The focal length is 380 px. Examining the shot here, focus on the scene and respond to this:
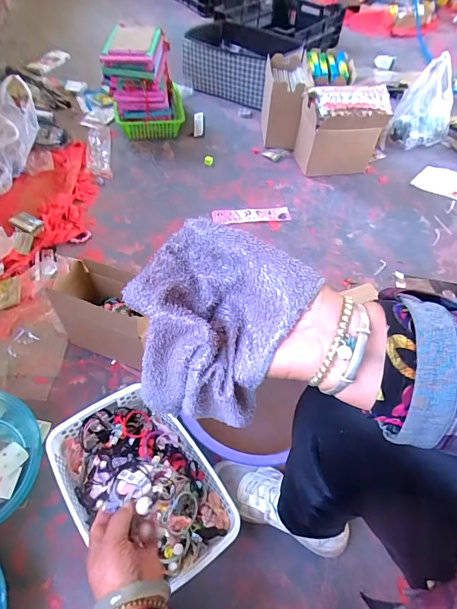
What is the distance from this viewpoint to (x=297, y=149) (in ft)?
4.751

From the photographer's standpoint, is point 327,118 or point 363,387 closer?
point 363,387

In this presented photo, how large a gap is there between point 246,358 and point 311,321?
0.168 ft

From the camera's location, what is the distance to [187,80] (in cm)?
173.0

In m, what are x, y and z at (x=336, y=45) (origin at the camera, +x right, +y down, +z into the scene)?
(0.655, -1.572, 2.316)

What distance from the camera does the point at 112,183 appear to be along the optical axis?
1.229 m

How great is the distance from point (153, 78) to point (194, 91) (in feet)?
1.569

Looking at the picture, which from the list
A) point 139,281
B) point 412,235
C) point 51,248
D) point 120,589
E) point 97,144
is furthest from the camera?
point 97,144

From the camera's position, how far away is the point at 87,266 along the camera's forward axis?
2.584 feet

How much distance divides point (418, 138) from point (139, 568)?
1.635 metres

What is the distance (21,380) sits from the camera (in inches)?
30.59

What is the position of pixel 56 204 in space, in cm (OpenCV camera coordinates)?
(-49.6, -28.8, 109.8)

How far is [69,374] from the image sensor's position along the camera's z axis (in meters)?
0.792

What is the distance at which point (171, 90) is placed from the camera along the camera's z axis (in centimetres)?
154.1

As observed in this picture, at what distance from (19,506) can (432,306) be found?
2.225 feet

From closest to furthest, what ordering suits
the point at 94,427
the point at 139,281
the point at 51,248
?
the point at 139,281, the point at 94,427, the point at 51,248

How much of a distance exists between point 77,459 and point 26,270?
20.14 inches

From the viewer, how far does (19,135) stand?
117.5 cm

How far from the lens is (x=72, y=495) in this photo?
60.7 centimetres

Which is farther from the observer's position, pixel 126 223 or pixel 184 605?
pixel 126 223

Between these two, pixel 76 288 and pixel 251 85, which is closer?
pixel 76 288

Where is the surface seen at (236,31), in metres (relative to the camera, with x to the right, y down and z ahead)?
(0.041, -1.388, 1.942)

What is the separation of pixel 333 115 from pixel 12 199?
991 mm
